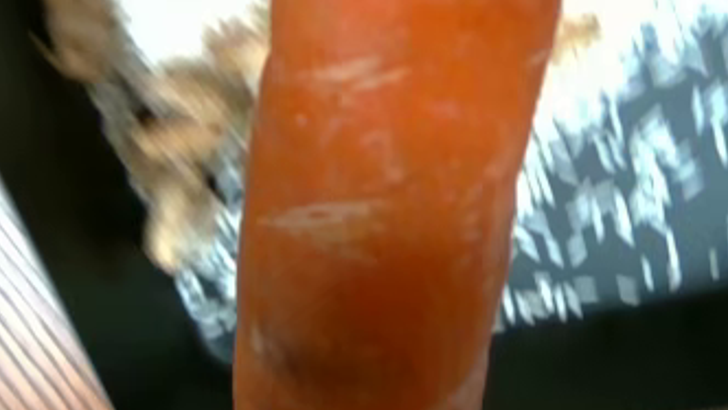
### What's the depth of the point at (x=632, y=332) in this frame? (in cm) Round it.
20

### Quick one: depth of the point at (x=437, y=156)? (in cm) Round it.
6

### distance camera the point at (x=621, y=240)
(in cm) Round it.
19

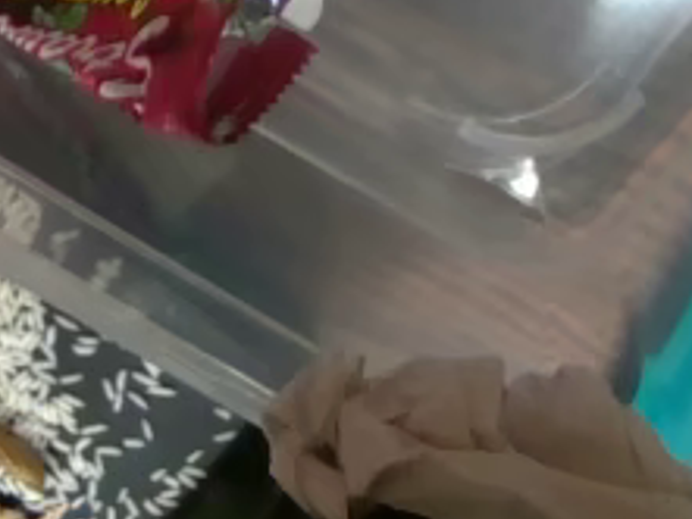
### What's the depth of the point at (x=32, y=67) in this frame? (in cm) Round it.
23

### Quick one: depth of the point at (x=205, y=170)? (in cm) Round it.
24

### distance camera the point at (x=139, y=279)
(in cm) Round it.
25

